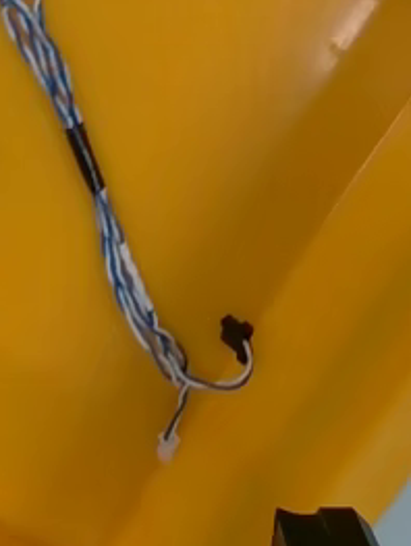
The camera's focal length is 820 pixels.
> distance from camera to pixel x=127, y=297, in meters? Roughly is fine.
The depth is 0.24 meters.
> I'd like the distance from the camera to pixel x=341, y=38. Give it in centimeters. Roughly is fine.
23 centimeters or so.
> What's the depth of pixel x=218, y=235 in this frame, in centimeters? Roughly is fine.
It's 24 centimeters away.
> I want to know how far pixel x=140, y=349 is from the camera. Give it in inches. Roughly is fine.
Around 10 inches.
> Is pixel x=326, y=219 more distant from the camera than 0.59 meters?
No
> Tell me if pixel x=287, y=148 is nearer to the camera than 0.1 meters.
No
